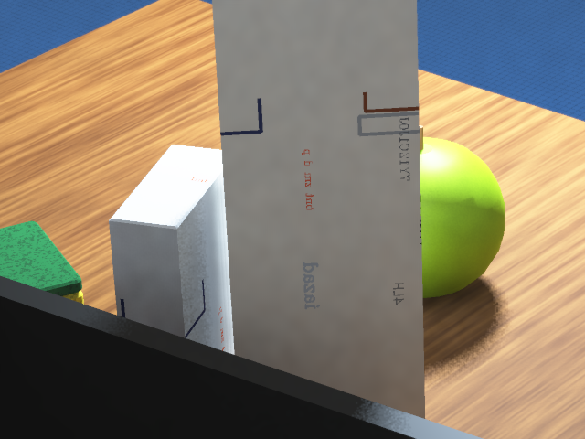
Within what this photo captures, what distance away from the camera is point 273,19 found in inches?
32.94

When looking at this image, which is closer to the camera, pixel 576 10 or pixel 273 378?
pixel 273 378

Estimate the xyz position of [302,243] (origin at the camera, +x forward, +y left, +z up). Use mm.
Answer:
(879, -4, -9)

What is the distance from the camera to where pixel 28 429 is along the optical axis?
91.1cm

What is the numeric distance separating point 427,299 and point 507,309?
3.5 cm

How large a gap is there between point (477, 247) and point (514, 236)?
0.077 m

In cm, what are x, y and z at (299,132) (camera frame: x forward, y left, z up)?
(85.8, -0.2, 3.1)

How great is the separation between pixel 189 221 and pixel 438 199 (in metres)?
0.120

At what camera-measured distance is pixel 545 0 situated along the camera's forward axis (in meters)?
3.012

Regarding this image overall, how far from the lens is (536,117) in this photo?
1.173m

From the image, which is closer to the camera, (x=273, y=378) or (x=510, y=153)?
(x=273, y=378)

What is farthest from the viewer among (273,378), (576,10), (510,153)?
(576,10)

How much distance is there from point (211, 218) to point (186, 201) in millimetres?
21

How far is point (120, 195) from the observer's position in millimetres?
1119

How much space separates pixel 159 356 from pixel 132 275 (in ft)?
0.251

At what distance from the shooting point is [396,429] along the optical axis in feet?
2.618

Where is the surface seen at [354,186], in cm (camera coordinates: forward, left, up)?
(86.9, -2.2, 1.2)

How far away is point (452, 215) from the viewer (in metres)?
0.985

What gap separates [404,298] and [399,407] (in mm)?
48

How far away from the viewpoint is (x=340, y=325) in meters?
0.896

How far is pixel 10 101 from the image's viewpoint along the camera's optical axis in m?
1.215

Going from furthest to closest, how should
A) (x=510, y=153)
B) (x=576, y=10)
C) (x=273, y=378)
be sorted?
(x=576, y=10) > (x=510, y=153) > (x=273, y=378)

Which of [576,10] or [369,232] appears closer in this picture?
[369,232]
